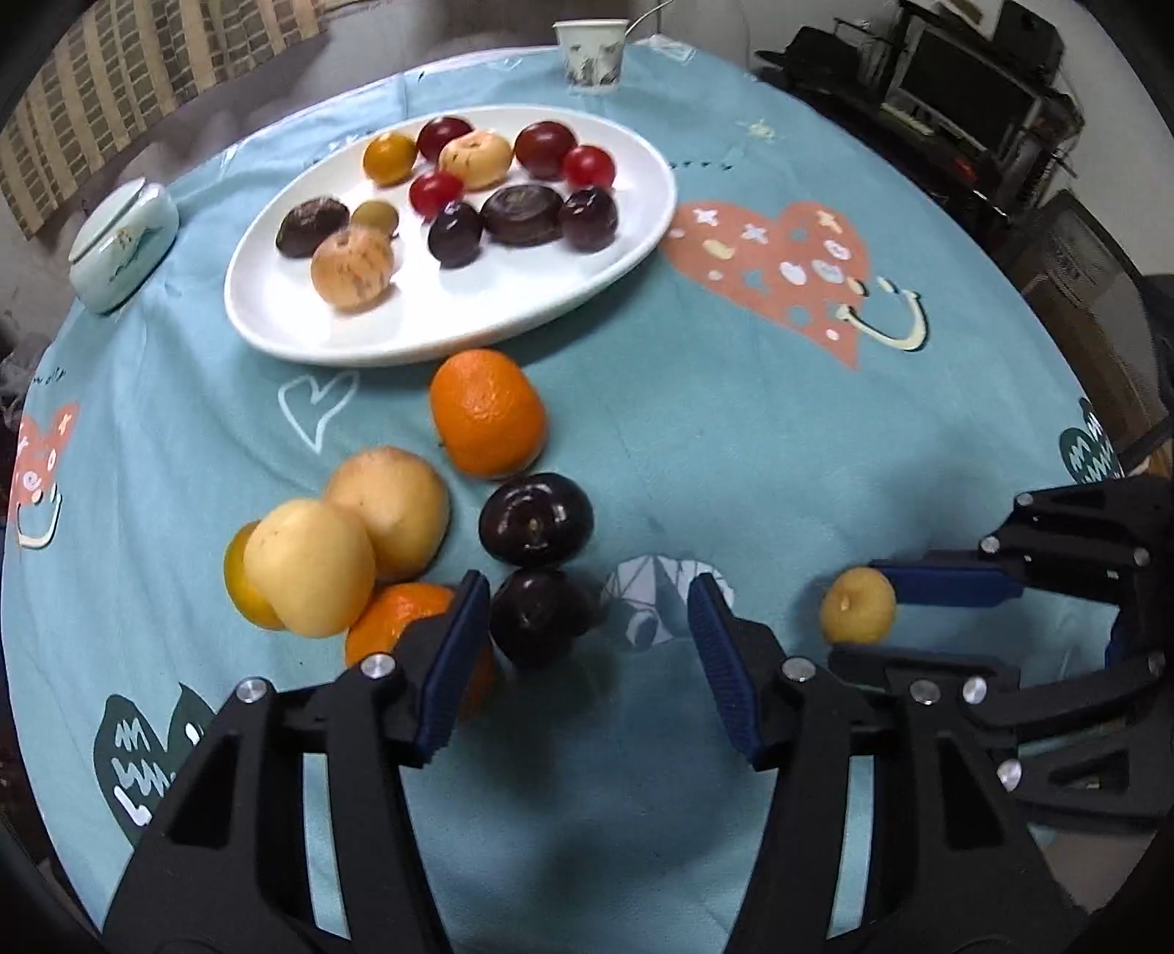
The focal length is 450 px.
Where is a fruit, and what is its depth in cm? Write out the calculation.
Position in the image: (486, 412)
Endpoints: (439, 435), (535, 390)
Span in pixels = √((535 - 439)² + (435 - 390)²) = 106 px
Actual span ≈ 3.4 cm
Depth = focal length × actual span / span in pixels = 450 × 3.4 / 106 = 14.4 cm
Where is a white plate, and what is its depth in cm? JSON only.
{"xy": [434, 312], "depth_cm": 18.8}
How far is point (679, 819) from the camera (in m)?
0.112
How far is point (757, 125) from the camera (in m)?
0.298
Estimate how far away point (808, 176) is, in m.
0.263
